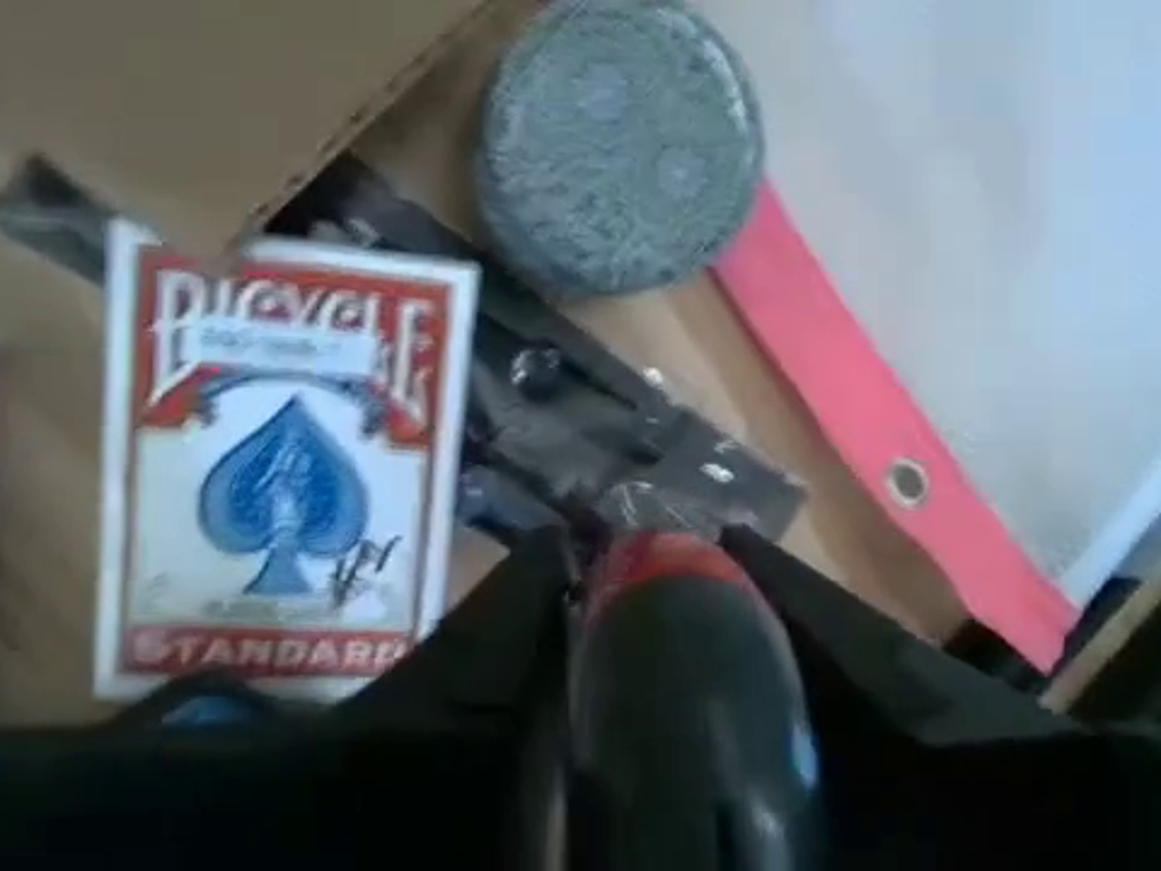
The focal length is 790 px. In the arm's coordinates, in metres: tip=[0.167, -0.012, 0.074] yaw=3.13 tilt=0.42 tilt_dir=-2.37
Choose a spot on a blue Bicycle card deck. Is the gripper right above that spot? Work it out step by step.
Blue Bicycle card deck: pixel (286, 460)
Where the gripper would land: (529, 494)
Error right in the image ≈ -0.053 m
Error up in the image ≈ 0.010 m
Image right, in the arm's axes = (cos(yaw), sin(yaw)) = (cos(3.13), sin(3.13)) = (-1.000, 0.012)
Image up, in the arm's axes = (-sin(yaw), cos(yaw)) = (-0.012, -1.000)
Move = error right · image right + error up · image up = -0.053 · (-1.000, 0.012) + 0.010 · (-0.012, -1.000) = (0.053, -0.011) m
Target = tip + move = (0.167, -0.012) + (0.053, -0.011) = (0.220, -0.023) m
Distance to move = √(0.053² + (-0.011)²) = 0.054 m
Lined up (within 0.02 m)? 0.054 ≥ 0.02, so no
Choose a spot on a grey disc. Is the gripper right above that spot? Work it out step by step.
Grey disc: pixel (613, 146)
Where the gripper would land: (529, 494)
Error right in the image ≈ 0.012 m
Error up in the image ≈ 0.074 m
Image right, in the arm's axes = (cos(yaw), sin(yaw)) = (cos(3.13), sin(3.13)) = (-1.000, 0.012)
Image up, in the arm's axes = (-sin(yaw), cos(yaw)) = (-0.012, -1.000)
Move = error right · image right + error up · image up = 0.012 · (-1.000, 0.012) + 0.074 · (-0.012, -1.000) = (-0.013, -0.074) m
Target = tip + move = (0.167, -0.012) + (-0.013, -0.074) = (0.154, -0.086) m
Distance to move = √((-0.013)² + (-0.074)²) = 0.075 m
Lined up (within 0.02 m)? 0.075 ≥ 0.02, so no
